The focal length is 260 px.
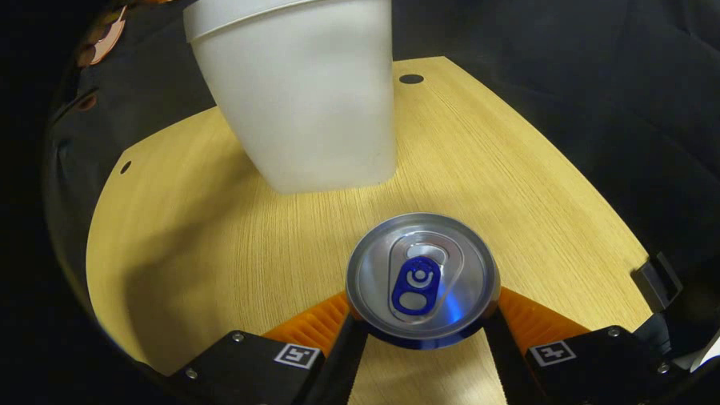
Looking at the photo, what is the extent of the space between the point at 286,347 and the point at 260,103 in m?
0.222

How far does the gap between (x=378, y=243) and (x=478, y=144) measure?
27.4 cm

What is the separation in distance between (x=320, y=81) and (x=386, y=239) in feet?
0.540

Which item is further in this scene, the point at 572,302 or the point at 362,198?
the point at 362,198

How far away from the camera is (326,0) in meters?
0.129

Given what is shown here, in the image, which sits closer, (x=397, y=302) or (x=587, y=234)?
(x=397, y=302)

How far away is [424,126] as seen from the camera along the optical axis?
1.171 feet

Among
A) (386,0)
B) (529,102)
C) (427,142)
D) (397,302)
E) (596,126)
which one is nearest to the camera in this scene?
(397,302)

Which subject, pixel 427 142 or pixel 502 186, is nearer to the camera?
pixel 502 186

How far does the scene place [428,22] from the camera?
0.434 meters

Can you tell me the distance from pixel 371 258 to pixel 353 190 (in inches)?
8.02

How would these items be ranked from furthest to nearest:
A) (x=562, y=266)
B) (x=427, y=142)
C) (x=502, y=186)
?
(x=427, y=142), (x=502, y=186), (x=562, y=266)

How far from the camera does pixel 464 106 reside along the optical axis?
1.232 ft

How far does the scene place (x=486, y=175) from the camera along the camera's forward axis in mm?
279

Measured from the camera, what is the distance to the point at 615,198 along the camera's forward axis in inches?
16.72

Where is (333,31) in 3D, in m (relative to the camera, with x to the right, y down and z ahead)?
(-0.030, -0.145, 0.155)

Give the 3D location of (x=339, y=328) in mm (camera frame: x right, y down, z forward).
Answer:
(-13, 67, 108)

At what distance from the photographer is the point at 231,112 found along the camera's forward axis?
223mm

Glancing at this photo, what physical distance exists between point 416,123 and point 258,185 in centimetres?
25.8

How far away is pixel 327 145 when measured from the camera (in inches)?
10.24

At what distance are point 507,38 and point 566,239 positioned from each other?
55.0 cm

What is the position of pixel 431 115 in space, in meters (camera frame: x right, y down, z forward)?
(0.110, -0.156, 0.372)

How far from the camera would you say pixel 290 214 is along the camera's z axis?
1.005ft
